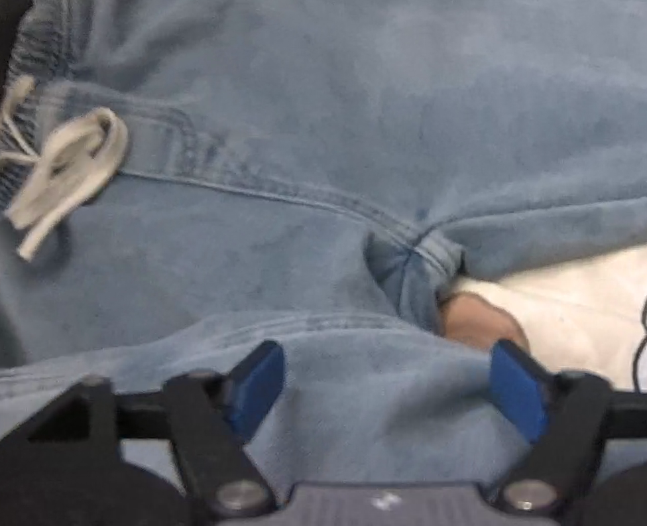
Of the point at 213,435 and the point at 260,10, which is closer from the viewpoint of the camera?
the point at 213,435

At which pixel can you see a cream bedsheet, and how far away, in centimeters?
[590,298], 20.3 centimeters

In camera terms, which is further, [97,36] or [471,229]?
[97,36]

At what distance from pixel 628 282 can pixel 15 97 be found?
0.37 m

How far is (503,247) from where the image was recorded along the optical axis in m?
0.21

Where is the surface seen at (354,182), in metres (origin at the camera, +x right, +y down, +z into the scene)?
(0.014, -0.036, 0.219)

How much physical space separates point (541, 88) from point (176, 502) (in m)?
0.26

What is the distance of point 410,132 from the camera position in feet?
0.75

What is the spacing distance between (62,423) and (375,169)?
6.80 inches

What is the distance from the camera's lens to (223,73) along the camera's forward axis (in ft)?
0.81

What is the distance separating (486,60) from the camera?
244 mm

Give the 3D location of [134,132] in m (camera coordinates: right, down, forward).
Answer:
(-0.105, -0.069, 0.247)

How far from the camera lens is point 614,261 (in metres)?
0.21

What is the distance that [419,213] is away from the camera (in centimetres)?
21.2

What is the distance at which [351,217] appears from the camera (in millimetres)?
216

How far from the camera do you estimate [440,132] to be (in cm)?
22.6

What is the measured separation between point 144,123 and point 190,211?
2.38 inches

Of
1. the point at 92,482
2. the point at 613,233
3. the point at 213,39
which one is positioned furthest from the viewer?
the point at 213,39

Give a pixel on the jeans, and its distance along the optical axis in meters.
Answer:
(392,85), 0.239 meters
